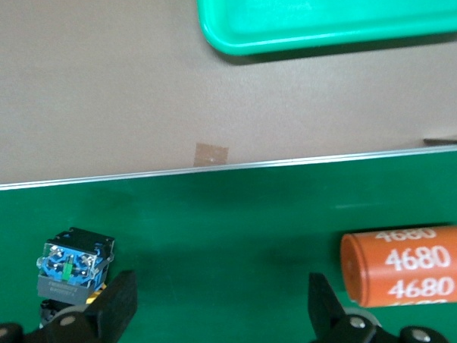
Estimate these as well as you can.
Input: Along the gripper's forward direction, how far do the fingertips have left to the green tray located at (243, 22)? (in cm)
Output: About 10.3 cm.
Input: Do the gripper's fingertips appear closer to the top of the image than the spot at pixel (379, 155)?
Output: No.
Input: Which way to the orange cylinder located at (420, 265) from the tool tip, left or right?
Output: Should be right.
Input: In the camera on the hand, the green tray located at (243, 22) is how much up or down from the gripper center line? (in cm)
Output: Estimate: 17.7 cm up.
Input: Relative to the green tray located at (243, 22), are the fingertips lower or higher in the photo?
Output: In the photo, the fingertips appear lower than the green tray located at (243, 22).
